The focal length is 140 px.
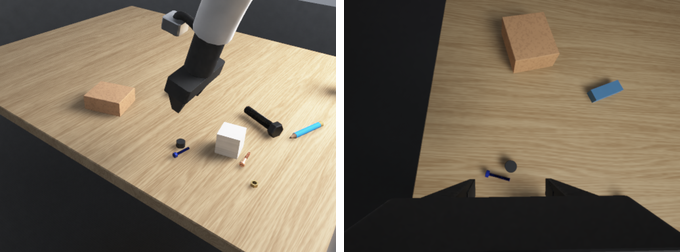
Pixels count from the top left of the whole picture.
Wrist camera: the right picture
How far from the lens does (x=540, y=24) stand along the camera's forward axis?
10.68 inches

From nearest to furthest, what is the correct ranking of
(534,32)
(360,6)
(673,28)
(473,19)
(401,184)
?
(534,32) < (473,19) < (673,28) < (401,184) < (360,6)

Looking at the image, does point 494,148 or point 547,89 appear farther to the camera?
point 547,89

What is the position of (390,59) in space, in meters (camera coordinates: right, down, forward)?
(-0.917, -0.503, 1.082)

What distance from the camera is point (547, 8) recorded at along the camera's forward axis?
1.085 ft

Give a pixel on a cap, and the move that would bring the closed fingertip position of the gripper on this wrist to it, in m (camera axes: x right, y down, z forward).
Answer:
(510, 166), offset (-0.001, 0.011, 0.106)

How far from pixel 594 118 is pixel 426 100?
1.102m

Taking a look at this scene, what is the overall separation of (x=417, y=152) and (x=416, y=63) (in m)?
0.680

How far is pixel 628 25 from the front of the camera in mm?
343

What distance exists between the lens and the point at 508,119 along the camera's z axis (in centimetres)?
26.3

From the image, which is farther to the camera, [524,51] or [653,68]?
[653,68]

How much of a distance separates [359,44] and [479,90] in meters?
1.473

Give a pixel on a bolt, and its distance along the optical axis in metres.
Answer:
[496, 176], 0.231 metres

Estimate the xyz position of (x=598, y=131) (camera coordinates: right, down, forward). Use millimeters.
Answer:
(167, 12, 274)

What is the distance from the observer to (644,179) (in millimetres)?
261

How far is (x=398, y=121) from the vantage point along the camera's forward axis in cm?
98.6

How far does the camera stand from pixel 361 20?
3.713 ft

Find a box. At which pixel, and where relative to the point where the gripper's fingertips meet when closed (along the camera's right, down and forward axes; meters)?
(528, 42), offset (0.032, -0.206, 0.133)

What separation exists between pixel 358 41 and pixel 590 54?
1.626 meters

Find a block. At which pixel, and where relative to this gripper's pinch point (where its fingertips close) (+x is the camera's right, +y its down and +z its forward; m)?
[604, 91], offset (0.183, -0.122, 0.153)

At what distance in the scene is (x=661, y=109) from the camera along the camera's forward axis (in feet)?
0.979
